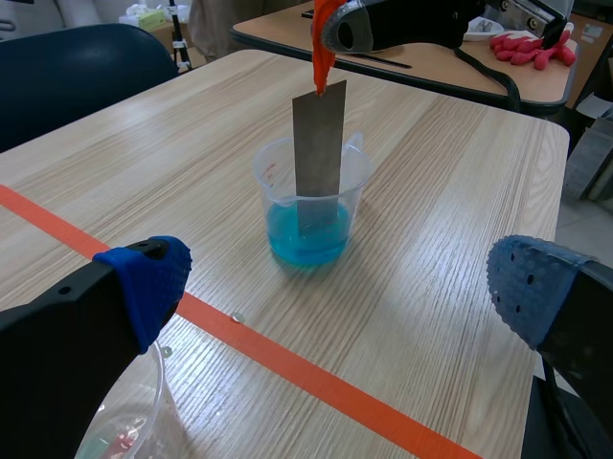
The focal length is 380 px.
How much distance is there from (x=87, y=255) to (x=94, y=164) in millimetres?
161

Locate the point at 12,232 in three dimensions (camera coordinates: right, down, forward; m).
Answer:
(-0.290, -0.004, 0.363)

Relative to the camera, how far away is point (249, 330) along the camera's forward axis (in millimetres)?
291

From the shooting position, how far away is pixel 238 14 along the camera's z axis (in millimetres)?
1135

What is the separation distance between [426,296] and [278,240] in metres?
0.135

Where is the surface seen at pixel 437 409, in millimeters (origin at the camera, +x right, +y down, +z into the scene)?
(86, 117, 251)

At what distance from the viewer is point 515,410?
9.91 inches

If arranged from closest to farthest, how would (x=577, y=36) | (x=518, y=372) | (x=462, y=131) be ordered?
(x=518, y=372), (x=462, y=131), (x=577, y=36)

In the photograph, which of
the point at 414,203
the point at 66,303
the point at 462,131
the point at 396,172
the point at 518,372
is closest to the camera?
the point at 66,303

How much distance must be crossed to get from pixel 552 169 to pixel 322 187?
344 mm

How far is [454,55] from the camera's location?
2.479 feet

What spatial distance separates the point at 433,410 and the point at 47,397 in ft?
0.798

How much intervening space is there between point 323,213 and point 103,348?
0.752 ft

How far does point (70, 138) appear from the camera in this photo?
49.4 centimetres

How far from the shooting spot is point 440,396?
258 millimetres

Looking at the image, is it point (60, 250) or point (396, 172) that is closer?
point (60, 250)

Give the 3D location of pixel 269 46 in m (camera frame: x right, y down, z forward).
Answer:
(-0.084, -0.402, 0.786)

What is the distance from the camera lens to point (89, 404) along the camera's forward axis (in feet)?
0.247

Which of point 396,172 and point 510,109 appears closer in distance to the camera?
point 396,172

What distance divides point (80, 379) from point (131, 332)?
0.017 meters

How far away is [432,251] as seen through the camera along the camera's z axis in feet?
1.174

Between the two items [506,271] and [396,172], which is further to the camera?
[396,172]

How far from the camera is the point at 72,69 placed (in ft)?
1.895
